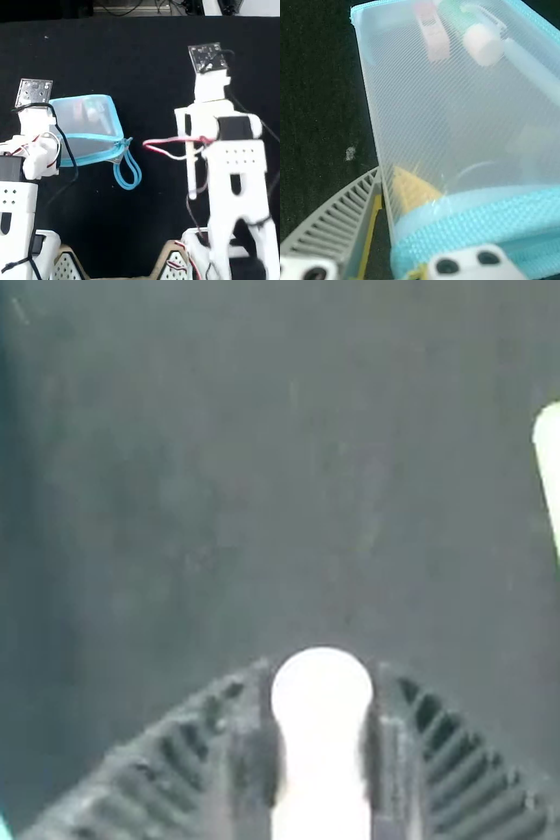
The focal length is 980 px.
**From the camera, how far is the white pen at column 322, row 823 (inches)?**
5.0 in

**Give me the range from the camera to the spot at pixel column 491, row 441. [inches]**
9.8 in

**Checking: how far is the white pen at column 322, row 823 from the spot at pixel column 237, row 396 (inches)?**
6.0 in

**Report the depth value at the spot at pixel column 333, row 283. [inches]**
10.1 in

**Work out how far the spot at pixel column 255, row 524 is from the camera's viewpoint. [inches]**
10.0 in

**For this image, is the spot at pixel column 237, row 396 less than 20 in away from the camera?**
yes

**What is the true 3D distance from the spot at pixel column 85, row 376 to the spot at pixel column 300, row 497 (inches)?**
2.5 in

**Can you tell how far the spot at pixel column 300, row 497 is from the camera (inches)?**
10.0 in

